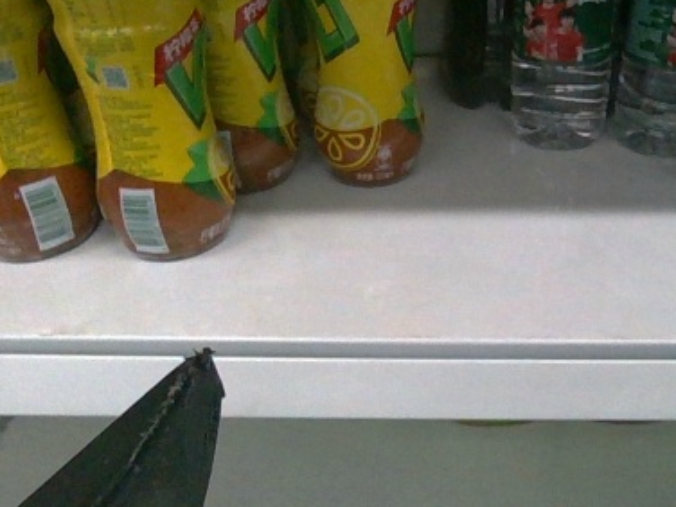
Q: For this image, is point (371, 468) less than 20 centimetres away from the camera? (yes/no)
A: no
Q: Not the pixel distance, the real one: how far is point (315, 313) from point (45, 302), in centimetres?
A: Best guess: 13 centimetres.
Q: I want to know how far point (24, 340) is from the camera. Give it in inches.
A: 14 inches or so.
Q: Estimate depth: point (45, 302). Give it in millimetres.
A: I'd estimate 366 millimetres.
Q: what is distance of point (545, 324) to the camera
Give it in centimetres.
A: The camera is 32 centimetres from point (545, 324).
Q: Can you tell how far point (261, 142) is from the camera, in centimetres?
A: About 42 centimetres.
